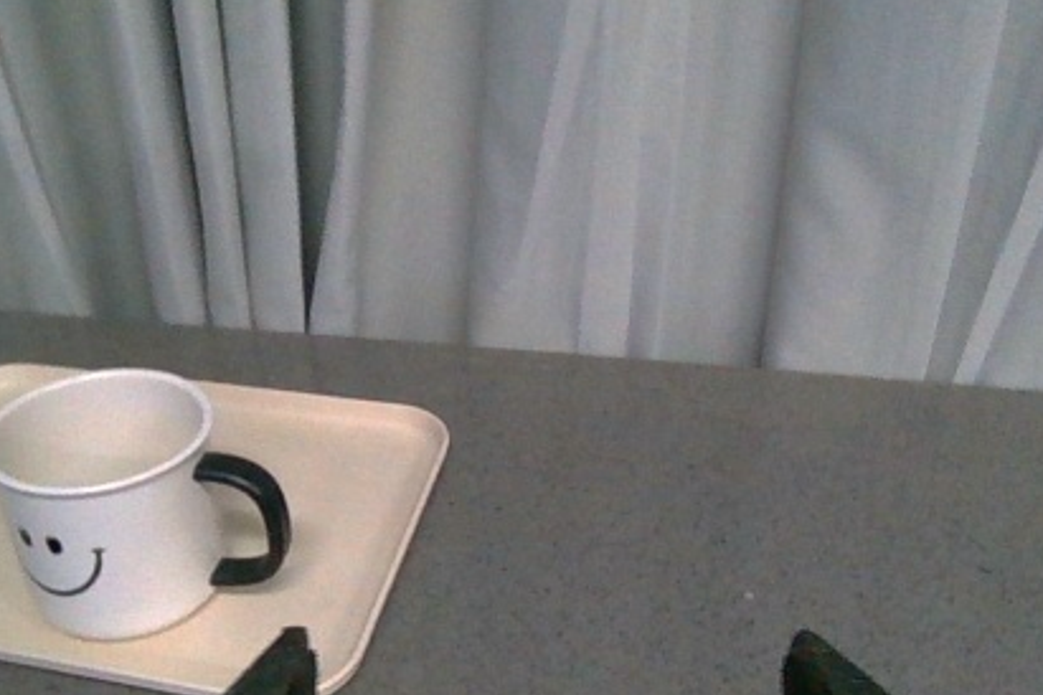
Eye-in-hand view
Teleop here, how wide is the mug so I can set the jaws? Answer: approximately 90 millimeters
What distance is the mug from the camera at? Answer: approximately 474 millimeters
